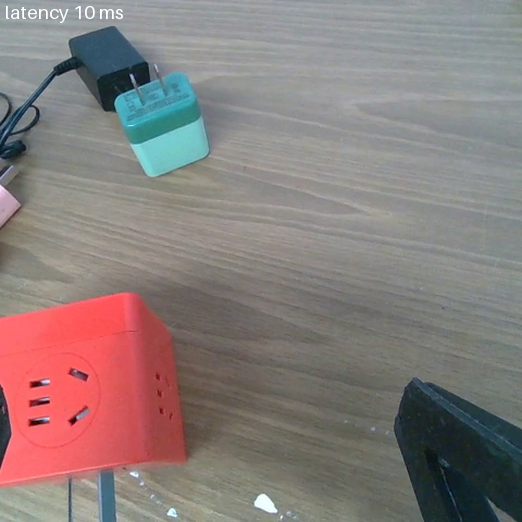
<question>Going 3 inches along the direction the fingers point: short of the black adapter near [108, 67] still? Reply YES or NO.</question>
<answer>YES</answer>
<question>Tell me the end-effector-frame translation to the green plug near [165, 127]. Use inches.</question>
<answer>0.8 inches left, 1.5 inches up and 6.1 inches forward</answer>
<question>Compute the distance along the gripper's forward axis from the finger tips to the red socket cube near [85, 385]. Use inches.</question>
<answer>approximately 1.5 inches</answer>
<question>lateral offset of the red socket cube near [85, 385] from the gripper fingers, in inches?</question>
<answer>1.6 inches left</answer>
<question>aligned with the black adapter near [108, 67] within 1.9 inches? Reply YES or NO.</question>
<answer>NO</answer>
